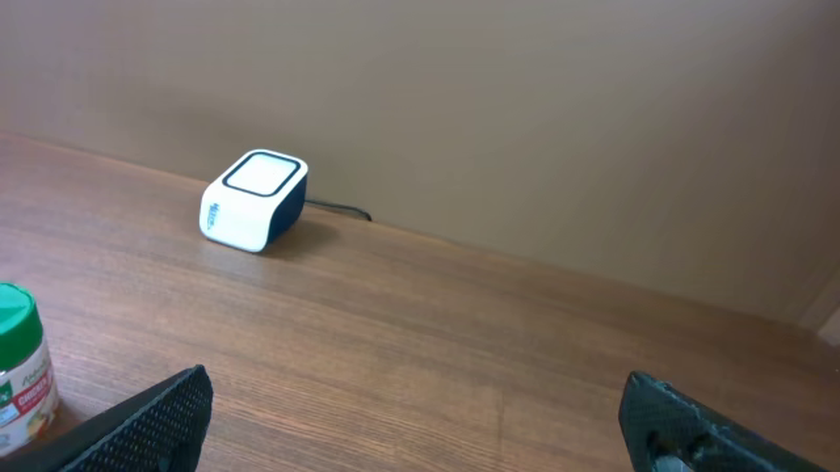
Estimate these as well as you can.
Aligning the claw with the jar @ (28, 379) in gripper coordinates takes 0.222 m left and 0.104 m down.
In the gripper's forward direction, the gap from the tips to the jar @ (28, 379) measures 0.111 m.
